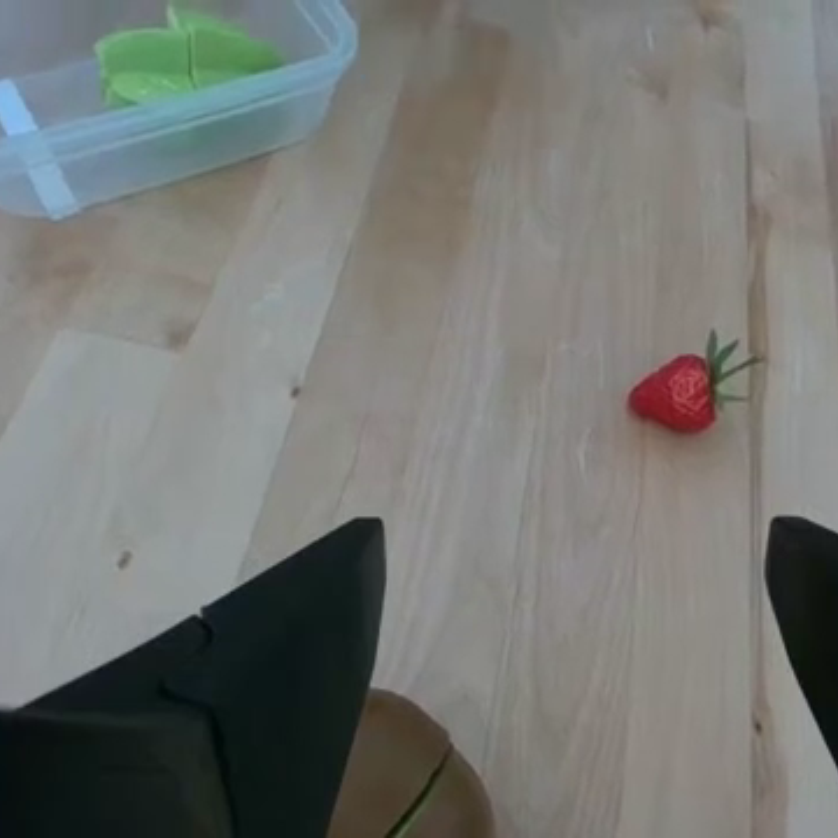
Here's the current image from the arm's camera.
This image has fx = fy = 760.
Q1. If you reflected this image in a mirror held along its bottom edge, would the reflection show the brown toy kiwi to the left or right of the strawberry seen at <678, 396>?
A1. left

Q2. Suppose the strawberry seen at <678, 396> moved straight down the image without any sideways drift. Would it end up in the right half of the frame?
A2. yes

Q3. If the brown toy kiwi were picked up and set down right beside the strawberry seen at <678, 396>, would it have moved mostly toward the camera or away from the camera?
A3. away from the camera

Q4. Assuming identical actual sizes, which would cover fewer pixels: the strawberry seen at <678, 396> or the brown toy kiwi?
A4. the strawberry

